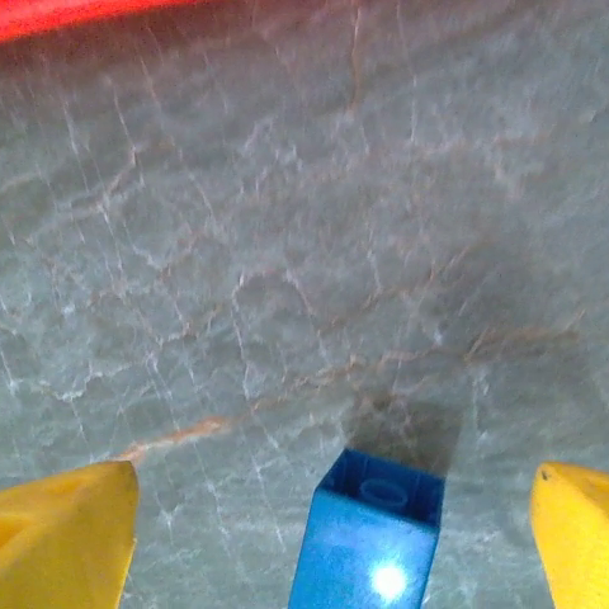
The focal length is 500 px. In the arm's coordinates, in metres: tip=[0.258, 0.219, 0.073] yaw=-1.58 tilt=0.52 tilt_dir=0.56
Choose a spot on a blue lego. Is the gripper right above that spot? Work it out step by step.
Blue lego: at (374, 514)
Where the gripper would land: (392, 413)
Gap right in the image ≈ 0.001 m
Gap up in the image ≈ -0.017 m
Image right, in the arm's axes = (cos(yaw), sin(yaw)) = (cos(-1.58), sin(-1.58)) = (-0.009, -1.000)
Image up, in the arm's axes = (-sin(yaw), cos(yaw)) = (1.000, -0.009)
Move = gap right × image right + gap up × image up = 0.001 × (-0.009, -1.000) + (-0.017) × (1.000, -0.009) = (-0.017, -0.001) m
New position = tip + move = (0.258, 0.219) + (-0.017, -0.001) = (0.241, 0.218) m
Distance to move = √((-0.017)² + (-0.001)²) = 0.017 m
Lined up (within 0.02 m)? 0.017 < 0.02, so yes
